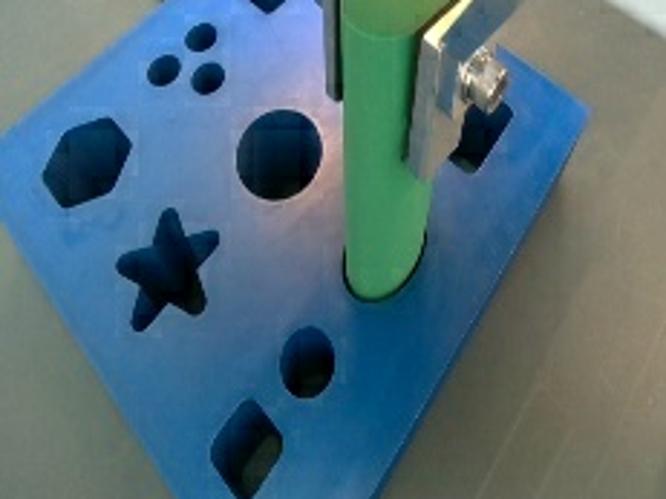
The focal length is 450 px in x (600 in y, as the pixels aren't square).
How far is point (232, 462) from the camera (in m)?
0.192
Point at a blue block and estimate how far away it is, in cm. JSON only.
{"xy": [220, 315], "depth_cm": 19.4}
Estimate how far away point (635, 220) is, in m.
0.268
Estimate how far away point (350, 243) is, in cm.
18.4
